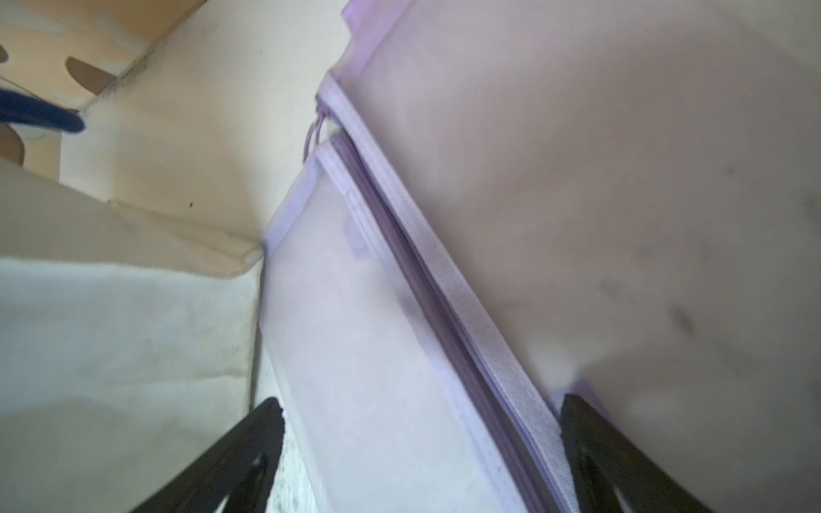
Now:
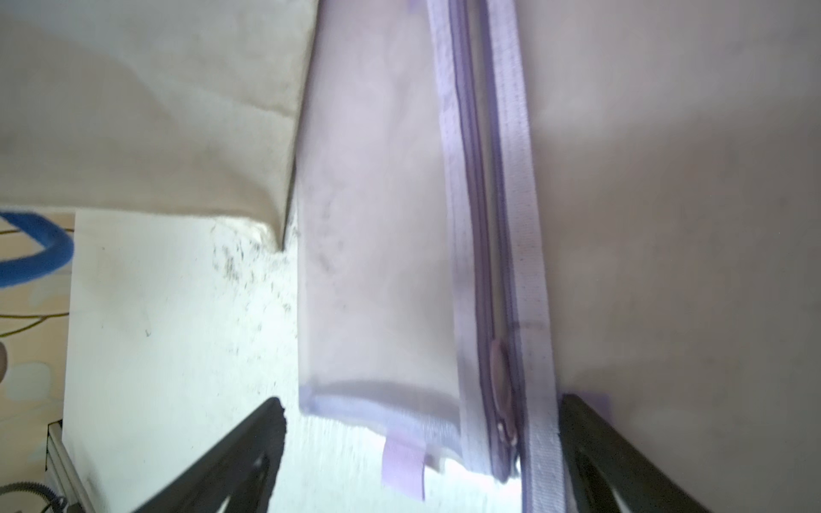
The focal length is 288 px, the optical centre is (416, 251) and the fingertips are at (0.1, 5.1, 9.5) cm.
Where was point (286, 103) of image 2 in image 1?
[237, 364]
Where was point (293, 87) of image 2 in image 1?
[243, 350]
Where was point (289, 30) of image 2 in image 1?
[235, 302]
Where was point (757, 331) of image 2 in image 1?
out of view
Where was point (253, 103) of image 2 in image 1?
[206, 375]
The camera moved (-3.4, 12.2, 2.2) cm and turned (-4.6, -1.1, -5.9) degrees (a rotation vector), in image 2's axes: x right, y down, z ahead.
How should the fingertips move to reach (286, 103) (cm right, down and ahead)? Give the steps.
Same point in image 1: (237, 364)
Lens distortion: small, but non-square pixels can throw off triangulation
Depth by eye ≈ 15.5 cm
Right of the camera ≈ -7.1 cm
Down from the camera ≈ -7.5 cm
From the fingertips = (right, down, depth) - fingertips = (-7.1, -7.5, 15.5) - (0.1, 5.1, 9.5) = (-7.2, -12.6, 6.0) cm
Is that point where the fingertips would close? no
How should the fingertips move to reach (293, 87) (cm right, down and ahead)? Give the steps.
Same point in image 1: (243, 350)
Lens distortion: small
Without the rotation = (243, 350) rotated by (4.6, 1.1, 5.9) degrees = (246, 307)
Disparity in y = 307 - 87 = 220 px
Pixels from centre = 307 - 251 = 56 px
Depth = (focal length * move down - pixels from centre * move ahead) / disparity = (288 * 12.2 - 56 * 2.2) / 220 = (3513.6 - 123.2) / 220 = 3390.4 / 220 = 15.4 cm
Right of the camera ≈ -6.6 cm
Down from the camera ≈ -8.2 cm
From the fingertips = (right, down, depth) - fingertips = (-6.6, -8.2, 15.4) - (0.1, 5.1, 9.5) = (-6.7, -13.3, 5.9) cm
Is that point where the fingertips would close? no
